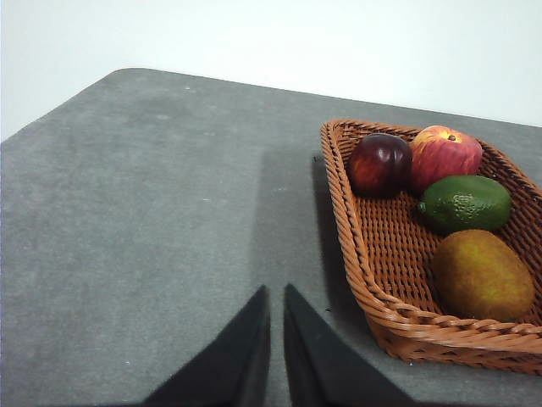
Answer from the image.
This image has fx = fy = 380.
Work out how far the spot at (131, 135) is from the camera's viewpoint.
approximately 45.8 cm
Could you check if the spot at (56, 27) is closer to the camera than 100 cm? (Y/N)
Y
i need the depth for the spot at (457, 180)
approximately 34.3 cm
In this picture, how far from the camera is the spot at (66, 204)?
approximately 33.0 cm
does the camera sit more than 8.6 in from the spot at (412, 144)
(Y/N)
Y
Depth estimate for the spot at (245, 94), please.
approximately 64.8 cm
